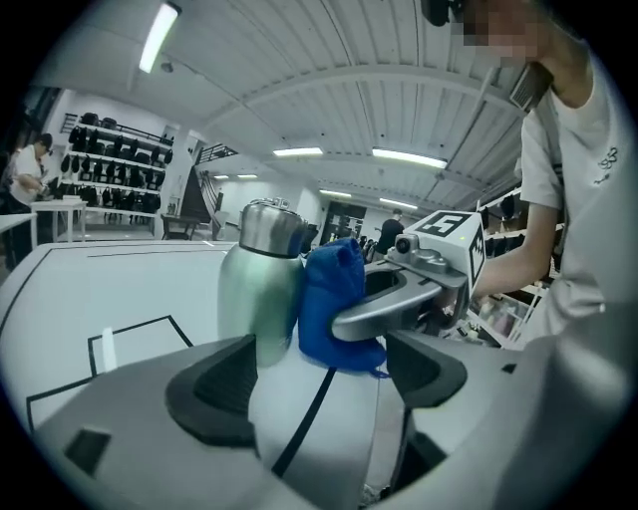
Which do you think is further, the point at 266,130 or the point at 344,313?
the point at 266,130

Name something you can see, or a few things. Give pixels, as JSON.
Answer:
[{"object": "bottle", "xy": [258, 290]}]

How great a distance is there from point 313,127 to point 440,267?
3.242 m

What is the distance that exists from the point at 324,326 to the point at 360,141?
3.300 m

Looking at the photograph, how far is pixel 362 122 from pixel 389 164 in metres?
1.117

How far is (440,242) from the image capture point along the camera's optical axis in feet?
0.444

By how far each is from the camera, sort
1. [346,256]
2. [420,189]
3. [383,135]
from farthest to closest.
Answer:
[420,189] > [383,135] > [346,256]

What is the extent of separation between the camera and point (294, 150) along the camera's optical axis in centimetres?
261.4

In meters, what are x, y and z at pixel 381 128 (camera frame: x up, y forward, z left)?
(2.086, 1.892, -0.963)

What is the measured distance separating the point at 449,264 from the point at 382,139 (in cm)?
305.3

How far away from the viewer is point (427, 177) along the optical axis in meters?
2.832

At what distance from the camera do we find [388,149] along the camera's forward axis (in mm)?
1952

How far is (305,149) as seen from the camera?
98.73 inches

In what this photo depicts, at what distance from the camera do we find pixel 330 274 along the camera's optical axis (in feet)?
0.351

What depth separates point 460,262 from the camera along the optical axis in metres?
0.118

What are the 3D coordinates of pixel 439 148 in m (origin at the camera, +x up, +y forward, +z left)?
(1.814, 1.785, -1.950)

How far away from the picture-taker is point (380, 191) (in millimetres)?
4418

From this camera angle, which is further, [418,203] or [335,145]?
[418,203]
